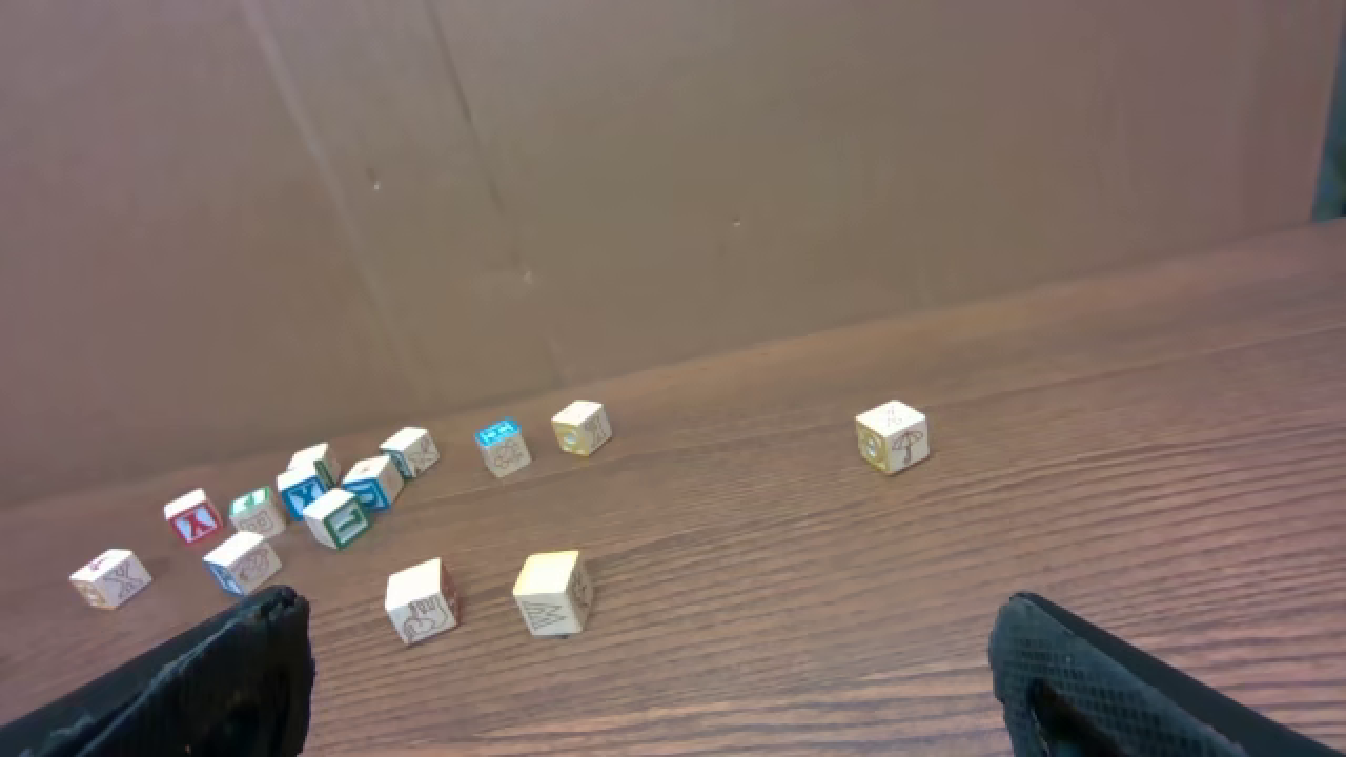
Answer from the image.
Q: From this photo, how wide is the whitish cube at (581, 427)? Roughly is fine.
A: The whitish cube at (581, 427) is roughly 4 cm across.
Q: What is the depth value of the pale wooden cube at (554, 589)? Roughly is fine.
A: The distance between the camera and the pale wooden cube at (554, 589) comes out to 35 cm.
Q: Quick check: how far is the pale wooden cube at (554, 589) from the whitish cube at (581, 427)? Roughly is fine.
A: distance from the pale wooden cube at (554, 589) to the whitish cube at (581, 427) is roughly 18 cm
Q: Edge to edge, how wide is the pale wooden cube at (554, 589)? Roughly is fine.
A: The physical width of the pale wooden cube at (554, 589) comes out to 4 cm.
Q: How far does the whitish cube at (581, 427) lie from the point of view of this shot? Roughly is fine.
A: In this image, the depth of the whitish cube at (581, 427) is roughly 51 cm.
